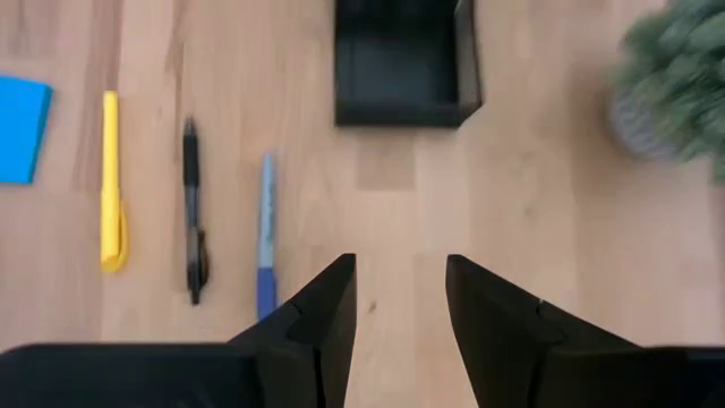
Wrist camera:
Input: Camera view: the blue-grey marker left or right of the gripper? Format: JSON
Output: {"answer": "left"}
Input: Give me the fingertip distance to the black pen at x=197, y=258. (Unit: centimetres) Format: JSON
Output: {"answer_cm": 21.3}
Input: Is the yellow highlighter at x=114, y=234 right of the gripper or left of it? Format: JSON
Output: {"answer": "left"}
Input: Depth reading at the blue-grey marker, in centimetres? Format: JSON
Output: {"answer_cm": 27.9}
